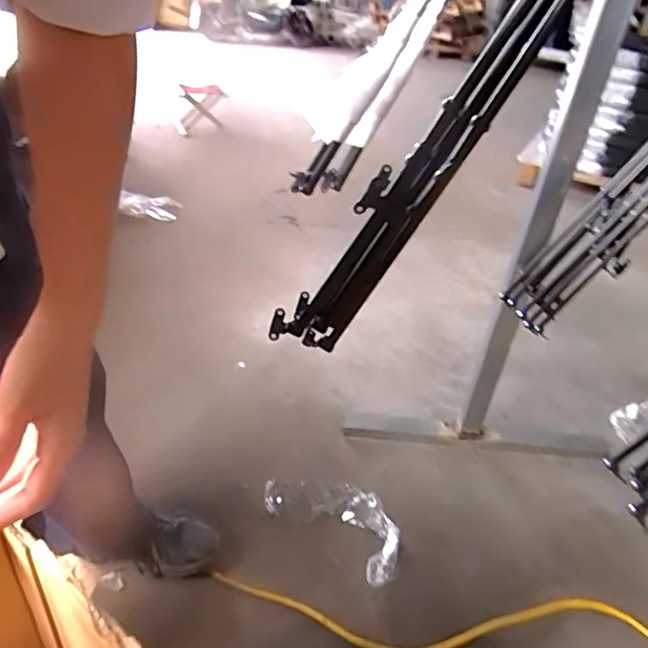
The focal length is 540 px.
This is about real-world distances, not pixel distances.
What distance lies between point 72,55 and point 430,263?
5.864ft

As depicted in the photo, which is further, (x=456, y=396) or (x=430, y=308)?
(x=430, y=308)

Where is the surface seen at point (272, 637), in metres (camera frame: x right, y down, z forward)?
(-0.087, 0.525, 0.902)

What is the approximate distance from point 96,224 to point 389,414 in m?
1.070

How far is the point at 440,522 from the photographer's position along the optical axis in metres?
1.053

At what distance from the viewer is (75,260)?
0.333 meters

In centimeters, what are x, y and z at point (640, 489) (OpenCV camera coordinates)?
(37.0, 19.3, 62.8)

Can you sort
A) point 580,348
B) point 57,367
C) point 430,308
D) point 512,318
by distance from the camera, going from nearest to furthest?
point 57,367
point 512,318
point 580,348
point 430,308

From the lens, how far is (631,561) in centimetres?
98.2

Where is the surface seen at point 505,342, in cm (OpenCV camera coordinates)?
(38.3, 4.0, 113.7)

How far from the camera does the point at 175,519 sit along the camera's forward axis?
945 mm

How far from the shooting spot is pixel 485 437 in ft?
4.136

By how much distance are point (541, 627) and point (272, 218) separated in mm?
1709

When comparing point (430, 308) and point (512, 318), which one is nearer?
point (512, 318)

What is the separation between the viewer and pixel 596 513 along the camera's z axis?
1089mm

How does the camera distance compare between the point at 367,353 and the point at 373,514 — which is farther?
the point at 367,353

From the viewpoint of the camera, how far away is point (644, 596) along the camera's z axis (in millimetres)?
944

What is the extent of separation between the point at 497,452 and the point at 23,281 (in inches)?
41.12

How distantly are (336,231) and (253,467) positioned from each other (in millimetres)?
1128

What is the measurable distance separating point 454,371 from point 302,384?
0.411 meters

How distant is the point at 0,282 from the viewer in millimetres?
502

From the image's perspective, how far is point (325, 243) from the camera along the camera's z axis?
206.0cm

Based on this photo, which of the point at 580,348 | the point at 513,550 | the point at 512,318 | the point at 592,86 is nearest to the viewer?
the point at 592,86
